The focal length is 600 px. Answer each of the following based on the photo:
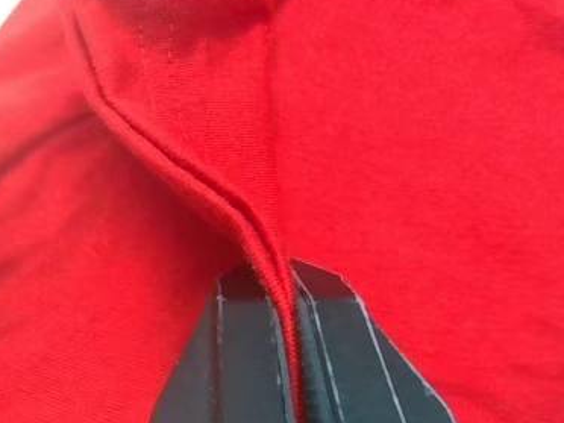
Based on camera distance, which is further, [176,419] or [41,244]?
[41,244]

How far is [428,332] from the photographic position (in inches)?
3.98

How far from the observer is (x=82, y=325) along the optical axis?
0.097 m

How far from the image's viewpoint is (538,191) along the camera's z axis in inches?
4.54

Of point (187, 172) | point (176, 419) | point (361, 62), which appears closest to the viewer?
point (176, 419)

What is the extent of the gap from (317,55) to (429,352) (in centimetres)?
6.3

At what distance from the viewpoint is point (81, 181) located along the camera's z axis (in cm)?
10.6

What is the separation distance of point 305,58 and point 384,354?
7.2 centimetres

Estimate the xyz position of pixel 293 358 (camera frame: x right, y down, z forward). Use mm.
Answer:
(1, 18, 72)

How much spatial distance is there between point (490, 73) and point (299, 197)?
1.94 inches

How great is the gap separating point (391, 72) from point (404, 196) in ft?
0.092

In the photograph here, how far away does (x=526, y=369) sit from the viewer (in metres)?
0.100

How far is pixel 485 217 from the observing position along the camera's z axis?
11.2 cm

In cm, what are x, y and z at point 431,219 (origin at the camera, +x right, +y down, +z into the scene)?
(2.6, 0.1, 11.1)

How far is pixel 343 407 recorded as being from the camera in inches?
2.52

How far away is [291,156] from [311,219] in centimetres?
1.3

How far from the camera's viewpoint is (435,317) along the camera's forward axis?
10.2cm

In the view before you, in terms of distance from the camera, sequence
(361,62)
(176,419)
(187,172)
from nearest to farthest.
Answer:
(176,419) → (187,172) → (361,62)

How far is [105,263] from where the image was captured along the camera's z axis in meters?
0.102

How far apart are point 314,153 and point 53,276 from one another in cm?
5.2

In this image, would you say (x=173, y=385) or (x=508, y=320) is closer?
(x=173, y=385)

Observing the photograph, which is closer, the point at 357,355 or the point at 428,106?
the point at 357,355

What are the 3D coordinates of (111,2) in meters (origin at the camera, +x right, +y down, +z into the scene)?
(-0.030, -0.037, 0.104)
